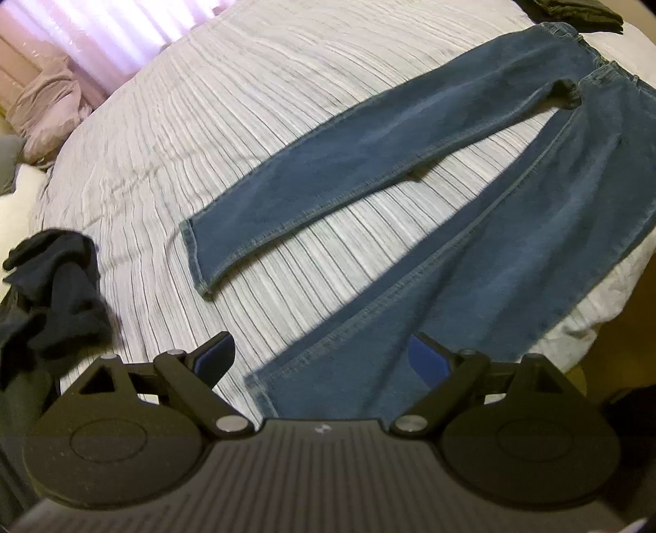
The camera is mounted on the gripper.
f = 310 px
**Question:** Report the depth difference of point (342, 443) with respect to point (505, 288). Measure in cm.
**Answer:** -22.0

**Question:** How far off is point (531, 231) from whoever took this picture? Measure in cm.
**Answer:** 28.8

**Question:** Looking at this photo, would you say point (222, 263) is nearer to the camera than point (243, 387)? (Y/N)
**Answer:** N

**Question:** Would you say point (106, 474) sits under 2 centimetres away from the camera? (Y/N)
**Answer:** N

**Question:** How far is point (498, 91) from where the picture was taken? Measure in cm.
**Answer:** 35.6

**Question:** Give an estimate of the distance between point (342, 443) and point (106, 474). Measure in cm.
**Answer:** 5.0

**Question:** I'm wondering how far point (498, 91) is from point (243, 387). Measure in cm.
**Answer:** 54.5

